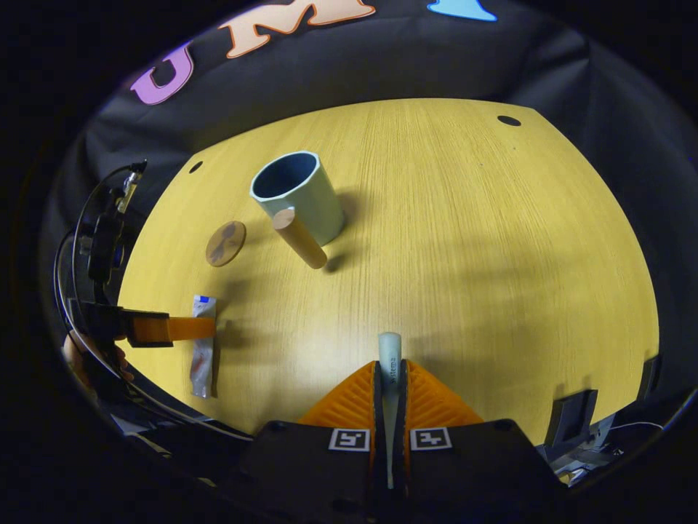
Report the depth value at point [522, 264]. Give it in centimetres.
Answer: 19.8 centimeters from the camera.
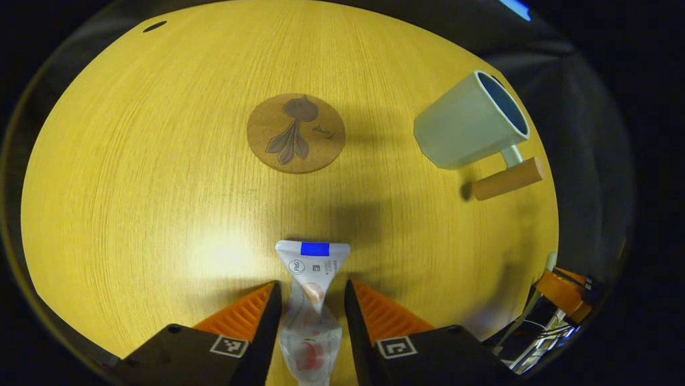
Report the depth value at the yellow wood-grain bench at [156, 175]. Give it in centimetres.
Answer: 12.5 centimeters from the camera.
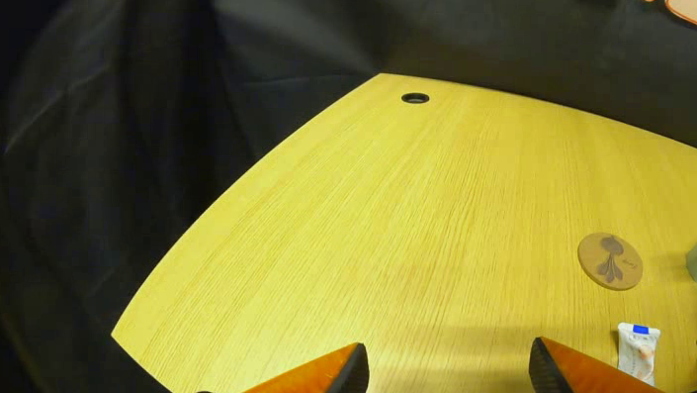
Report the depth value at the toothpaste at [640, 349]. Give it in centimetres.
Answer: 15.1 centimeters from the camera.
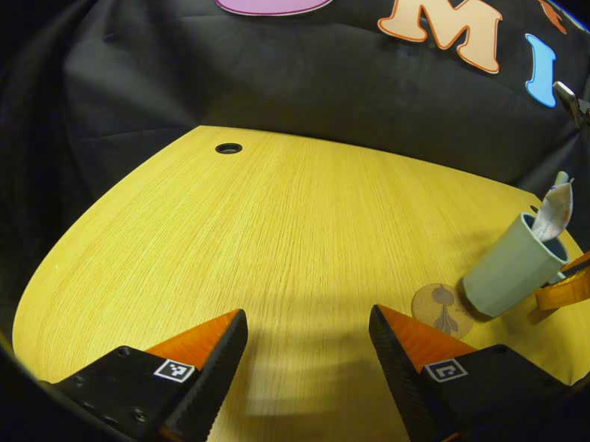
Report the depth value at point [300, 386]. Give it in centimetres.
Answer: 14.6 centimeters from the camera.
